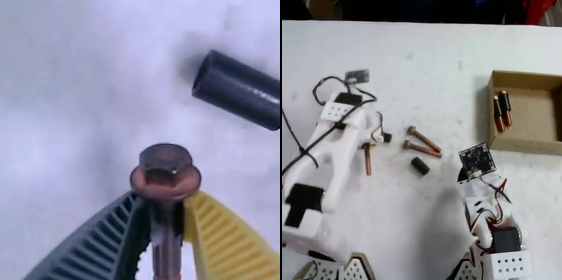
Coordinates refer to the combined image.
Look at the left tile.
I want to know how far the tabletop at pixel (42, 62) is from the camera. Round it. The camera is 13 centimetres from the tabletop at pixel (42, 62).
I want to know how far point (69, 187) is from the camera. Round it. The camera is 15 centimetres from point (69, 187).
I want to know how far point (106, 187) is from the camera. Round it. The camera is 15 centimetres from point (106, 187).
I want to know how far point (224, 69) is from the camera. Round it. The camera is 12 centimetres from point (224, 69).
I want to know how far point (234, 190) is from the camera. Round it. The camera is 15 centimetres from point (234, 190).
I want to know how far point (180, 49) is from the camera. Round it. The camera is 12 centimetres from point (180, 49).
